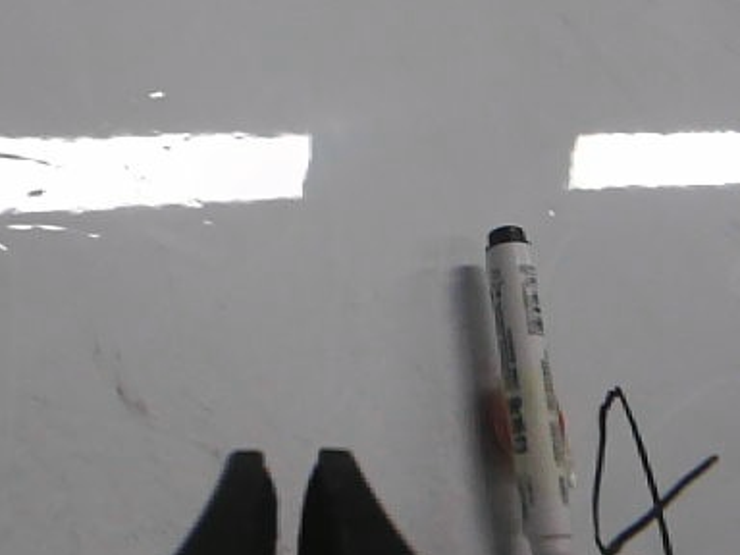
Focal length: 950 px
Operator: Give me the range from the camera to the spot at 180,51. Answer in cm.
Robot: Maybe 30.1 cm.
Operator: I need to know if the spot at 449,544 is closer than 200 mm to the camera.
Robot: nope
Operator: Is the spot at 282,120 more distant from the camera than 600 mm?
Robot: nope
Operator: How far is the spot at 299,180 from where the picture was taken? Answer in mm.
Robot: The spot at 299,180 sits about 311 mm away.
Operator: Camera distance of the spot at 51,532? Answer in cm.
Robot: 24.1 cm.
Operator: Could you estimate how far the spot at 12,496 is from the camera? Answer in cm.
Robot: Roughly 23.9 cm.
